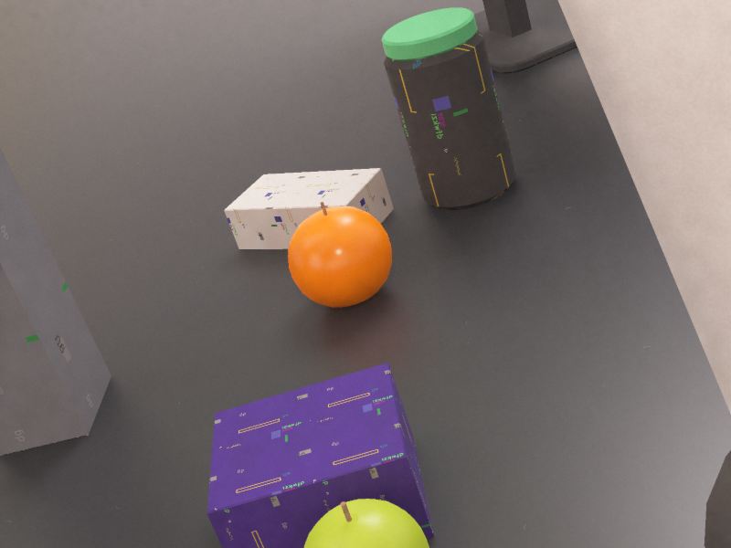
From the camera's viewpoint, the farther of the spot at pixel column 280, row 30 and the box at column 300, row 198 is the spot at pixel column 280, row 30.
The distance from the jar at column 449, row 108 to the box at column 300, row 198 is 14.8 cm.
The estimated depth of the jar at column 449, row 108 from the camera is 81.2 cm.
The range from the camera to the spot at pixel column 340, row 434 is 54.6 cm.
From the lens, the spot at pixel column 439, row 515 is about 55.4 cm away.
